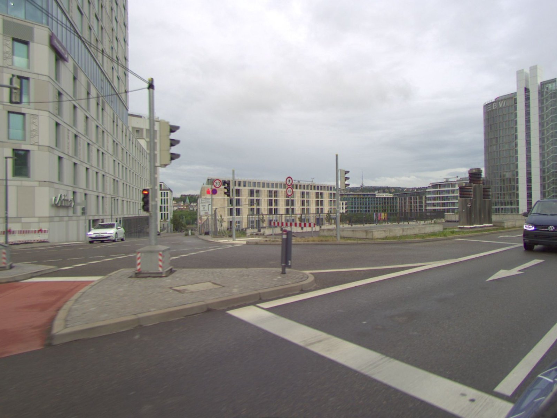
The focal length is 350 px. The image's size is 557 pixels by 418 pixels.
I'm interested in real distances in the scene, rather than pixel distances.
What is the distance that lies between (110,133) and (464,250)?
50568 mm

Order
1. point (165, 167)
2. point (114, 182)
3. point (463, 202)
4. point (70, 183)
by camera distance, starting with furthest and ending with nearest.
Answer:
1. point (114, 182)
2. point (70, 183)
3. point (463, 202)
4. point (165, 167)

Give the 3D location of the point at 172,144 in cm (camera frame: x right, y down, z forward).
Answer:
(-226, -132, 733)

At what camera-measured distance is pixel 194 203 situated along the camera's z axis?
3304 centimetres

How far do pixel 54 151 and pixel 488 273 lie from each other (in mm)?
33521

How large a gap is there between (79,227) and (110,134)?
18975mm

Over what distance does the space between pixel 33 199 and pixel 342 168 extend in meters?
26.0

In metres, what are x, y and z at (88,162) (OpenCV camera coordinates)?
(-22.43, -5.31, 40.22)

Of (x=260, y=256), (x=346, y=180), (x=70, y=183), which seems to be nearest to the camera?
(x=260, y=256)

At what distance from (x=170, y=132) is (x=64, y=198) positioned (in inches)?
1208

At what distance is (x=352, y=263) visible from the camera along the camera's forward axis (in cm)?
970

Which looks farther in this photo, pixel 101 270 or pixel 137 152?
pixel 137 152

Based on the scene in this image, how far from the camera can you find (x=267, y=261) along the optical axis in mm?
10128

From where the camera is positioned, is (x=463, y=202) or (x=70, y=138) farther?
(x=70, y=138)

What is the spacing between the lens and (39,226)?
2824 centimetres

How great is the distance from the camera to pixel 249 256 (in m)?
11.4

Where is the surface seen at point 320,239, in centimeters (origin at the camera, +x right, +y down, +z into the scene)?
(208, 146, 1742)

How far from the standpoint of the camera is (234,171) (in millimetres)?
19195

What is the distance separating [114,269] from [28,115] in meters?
26.6

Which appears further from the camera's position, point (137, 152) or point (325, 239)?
point (137, 152)

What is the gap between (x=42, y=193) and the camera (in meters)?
28.4

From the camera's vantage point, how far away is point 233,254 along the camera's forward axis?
1204cm

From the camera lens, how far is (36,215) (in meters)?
28.1
